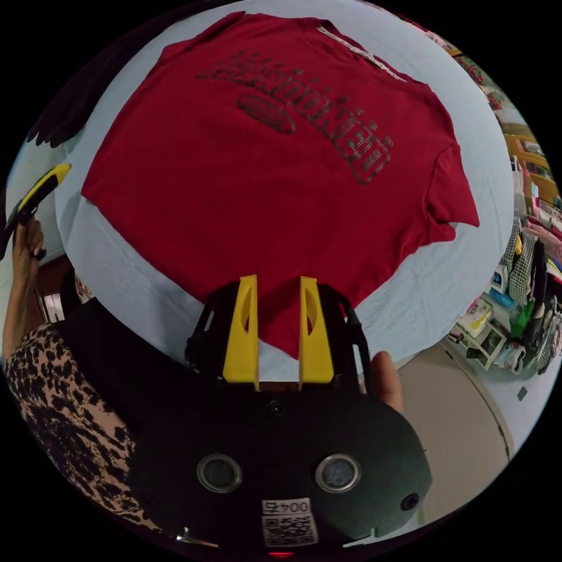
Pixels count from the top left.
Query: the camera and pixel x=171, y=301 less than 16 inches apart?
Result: yes
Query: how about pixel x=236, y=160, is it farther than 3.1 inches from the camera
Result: yes
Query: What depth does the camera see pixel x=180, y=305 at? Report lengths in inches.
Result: Approximately 11.4 inches.
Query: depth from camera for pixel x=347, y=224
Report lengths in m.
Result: Roughly 0.228 meters.
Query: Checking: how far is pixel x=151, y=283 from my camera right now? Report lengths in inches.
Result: Pixel x=151, y=283 sits about 10.5 inches away.
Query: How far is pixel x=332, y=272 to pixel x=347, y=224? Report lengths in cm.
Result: Approximately 7.9 centimeters.
